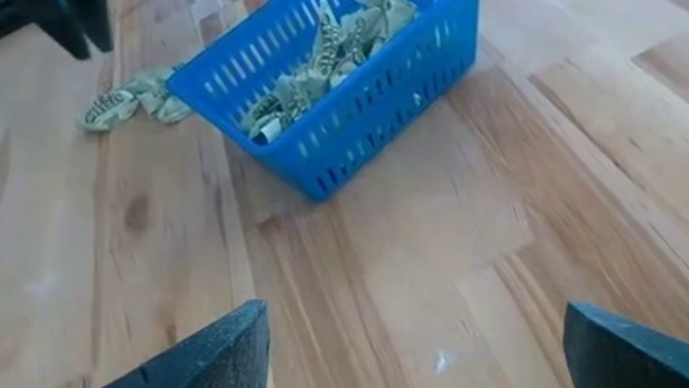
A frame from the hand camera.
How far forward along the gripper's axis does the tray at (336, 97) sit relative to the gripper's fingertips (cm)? roughly 15.6 cm
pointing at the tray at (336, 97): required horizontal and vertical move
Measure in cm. left: 3.1 cm and up: 3.1 cm
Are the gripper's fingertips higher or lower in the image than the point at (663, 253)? lower
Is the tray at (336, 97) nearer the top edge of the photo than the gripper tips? yes
